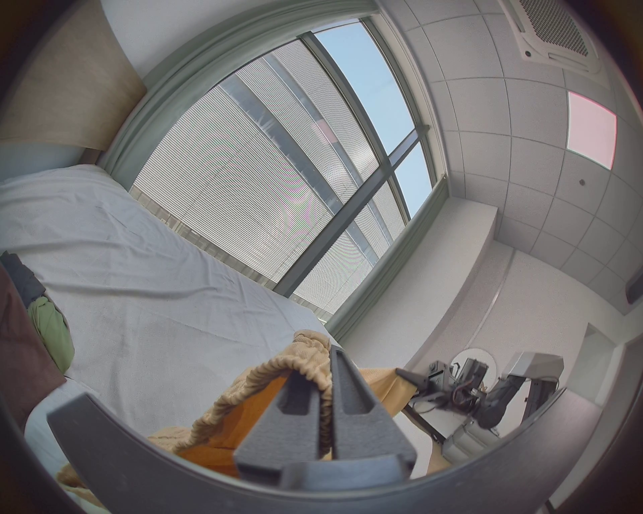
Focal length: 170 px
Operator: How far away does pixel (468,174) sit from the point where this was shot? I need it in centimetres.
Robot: The depth is 176.4 centimetres.
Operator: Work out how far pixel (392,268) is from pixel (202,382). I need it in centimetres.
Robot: That's roughly 207.5 centimetres.
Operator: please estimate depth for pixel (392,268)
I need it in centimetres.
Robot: Its depth is about 202.4 centimetres.
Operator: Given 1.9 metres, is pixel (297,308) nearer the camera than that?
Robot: yes
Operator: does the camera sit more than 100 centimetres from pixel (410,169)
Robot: yes
